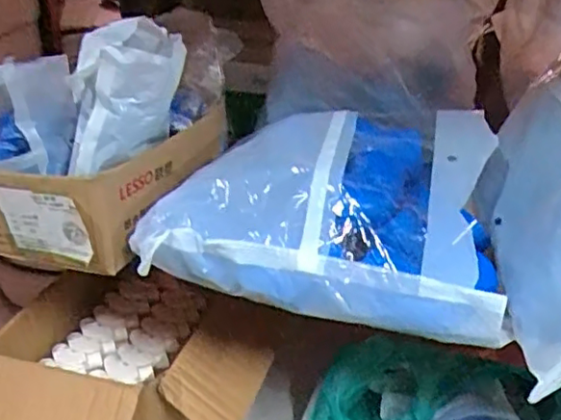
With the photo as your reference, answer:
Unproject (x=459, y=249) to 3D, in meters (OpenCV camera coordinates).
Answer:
(0.167, 0.036, 0.589)

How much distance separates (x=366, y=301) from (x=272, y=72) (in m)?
0.389

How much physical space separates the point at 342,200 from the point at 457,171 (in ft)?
0.384

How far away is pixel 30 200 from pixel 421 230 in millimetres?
331

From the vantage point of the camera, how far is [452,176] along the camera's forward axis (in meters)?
0.574

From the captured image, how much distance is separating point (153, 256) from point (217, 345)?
31.2 cm

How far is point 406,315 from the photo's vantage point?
508 millimetres

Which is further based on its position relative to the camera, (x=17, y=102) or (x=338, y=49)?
(x=338, y=49)

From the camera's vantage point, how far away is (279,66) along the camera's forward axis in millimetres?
781

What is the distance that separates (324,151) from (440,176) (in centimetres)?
10.8

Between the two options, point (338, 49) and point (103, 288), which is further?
point (103, 288)

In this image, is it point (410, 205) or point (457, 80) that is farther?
point (457, 80)

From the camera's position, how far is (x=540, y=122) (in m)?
0.601

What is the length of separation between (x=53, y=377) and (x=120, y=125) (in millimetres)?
323

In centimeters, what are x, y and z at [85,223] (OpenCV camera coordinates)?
(-16.8, 1.2, 54.4)

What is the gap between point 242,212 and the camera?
1.817 ft

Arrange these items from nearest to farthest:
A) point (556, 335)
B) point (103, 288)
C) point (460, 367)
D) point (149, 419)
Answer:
point (556, 335)
point (149, 419)
point (460, 367)
point (103, 288)

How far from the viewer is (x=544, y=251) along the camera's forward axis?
1.633ft

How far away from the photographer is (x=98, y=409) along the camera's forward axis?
68.3 cm

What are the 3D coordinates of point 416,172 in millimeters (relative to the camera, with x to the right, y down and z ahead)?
(127, -35, 590)

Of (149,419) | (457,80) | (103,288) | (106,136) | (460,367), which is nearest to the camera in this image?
(106,136)

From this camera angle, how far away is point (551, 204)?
524 millimetres

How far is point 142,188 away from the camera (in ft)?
1.908
